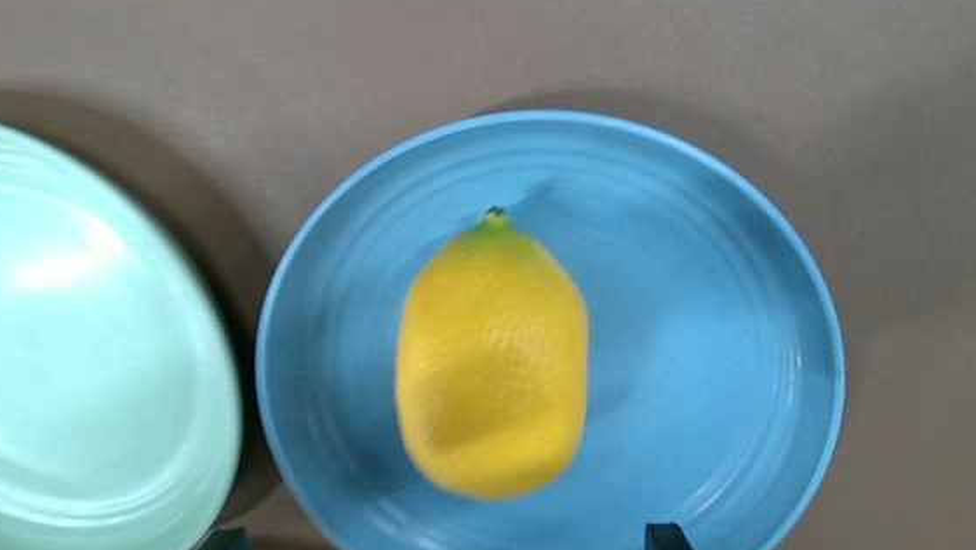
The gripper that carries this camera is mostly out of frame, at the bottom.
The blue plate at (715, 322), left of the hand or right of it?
right

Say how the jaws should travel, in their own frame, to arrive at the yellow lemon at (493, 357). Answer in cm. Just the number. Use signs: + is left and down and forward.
(-1.1, -3.7, 3.1)

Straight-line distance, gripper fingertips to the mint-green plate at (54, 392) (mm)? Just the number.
199

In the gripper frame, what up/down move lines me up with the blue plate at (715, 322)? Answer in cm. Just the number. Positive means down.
-4.1

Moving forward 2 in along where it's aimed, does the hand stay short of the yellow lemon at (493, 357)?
No.

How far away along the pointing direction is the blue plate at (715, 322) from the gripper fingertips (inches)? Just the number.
2.6

